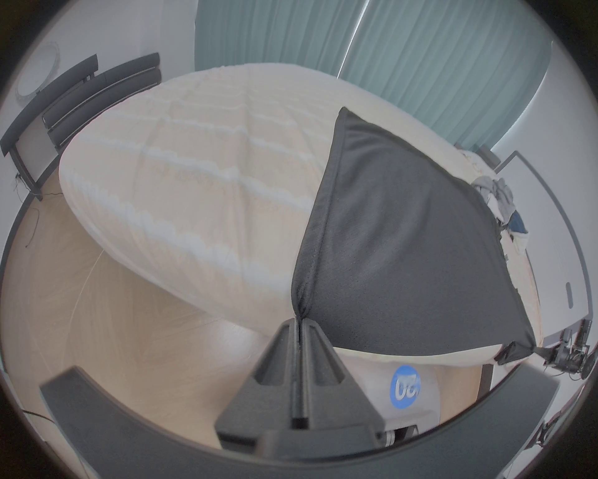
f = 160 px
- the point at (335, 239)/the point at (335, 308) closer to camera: point at (335, 308)
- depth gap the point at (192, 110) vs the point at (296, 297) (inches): 3.3
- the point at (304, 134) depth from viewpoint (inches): 8.6
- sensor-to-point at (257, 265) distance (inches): 4.7
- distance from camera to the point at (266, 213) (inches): 5.4
